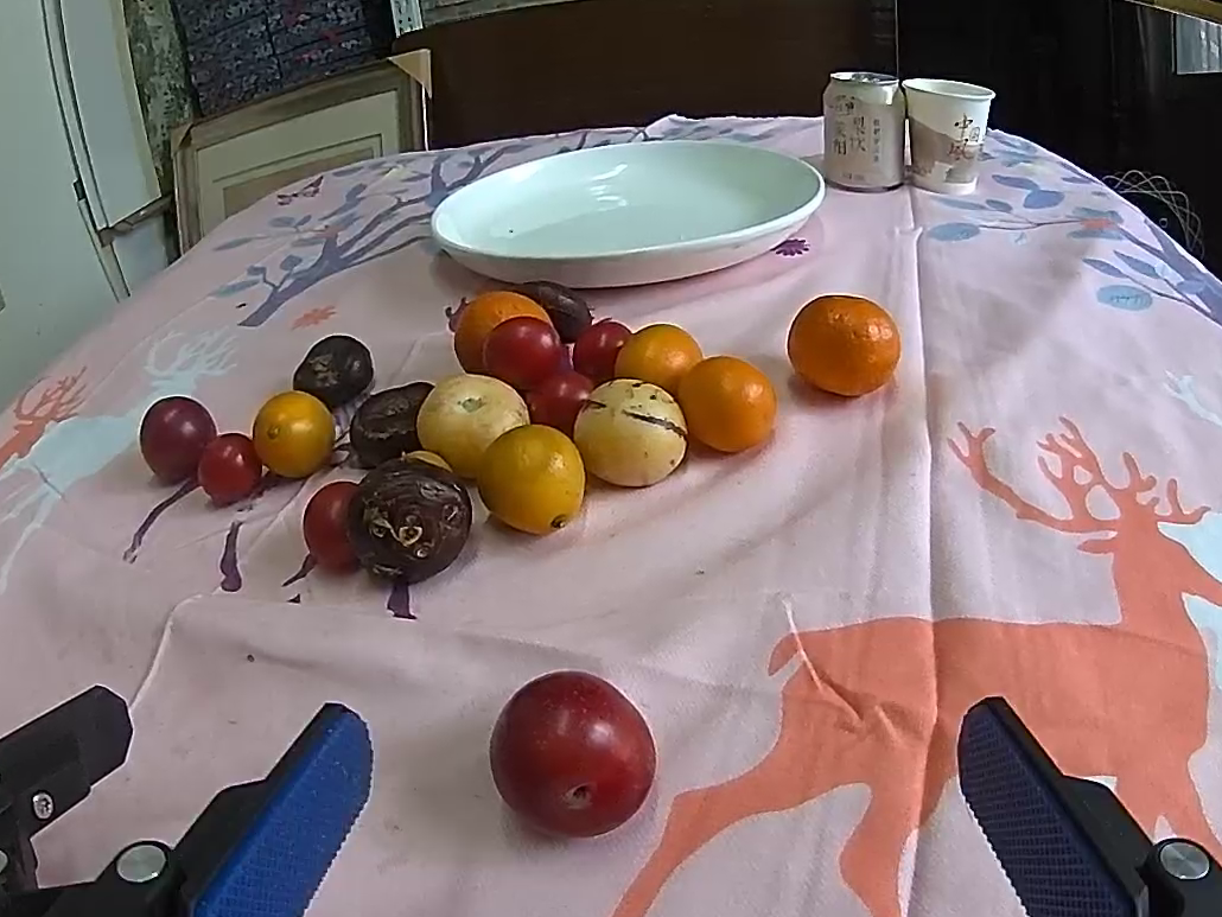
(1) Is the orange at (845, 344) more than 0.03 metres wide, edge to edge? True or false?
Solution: True.
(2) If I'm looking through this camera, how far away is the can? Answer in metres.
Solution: About 0.482 metres.
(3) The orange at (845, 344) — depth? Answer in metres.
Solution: About 0.278 metres.
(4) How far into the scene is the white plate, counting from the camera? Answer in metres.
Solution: About 0.480 metres.
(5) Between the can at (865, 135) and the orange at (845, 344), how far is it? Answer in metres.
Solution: About 0.303 metres.
